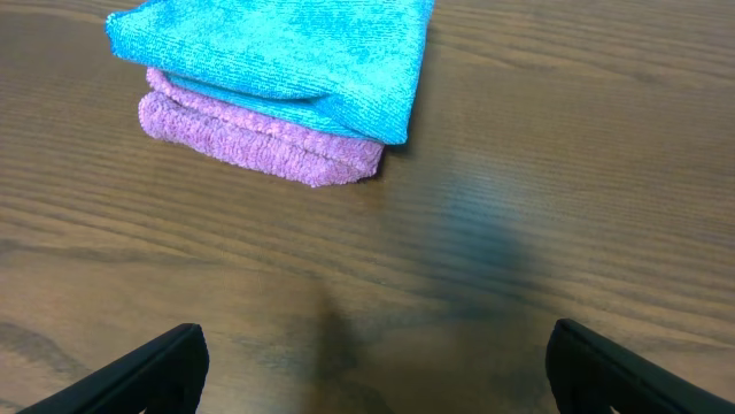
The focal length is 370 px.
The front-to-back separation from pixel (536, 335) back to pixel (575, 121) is seven centimetres.
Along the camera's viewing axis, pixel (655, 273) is nineteen centimetres out.
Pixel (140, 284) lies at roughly nineteen centimetres from the camera.
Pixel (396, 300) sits nineteen centimetres from the camera.
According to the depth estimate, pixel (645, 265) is nineteen centimetres from the camera.
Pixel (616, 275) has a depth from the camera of nineteen centimetres.
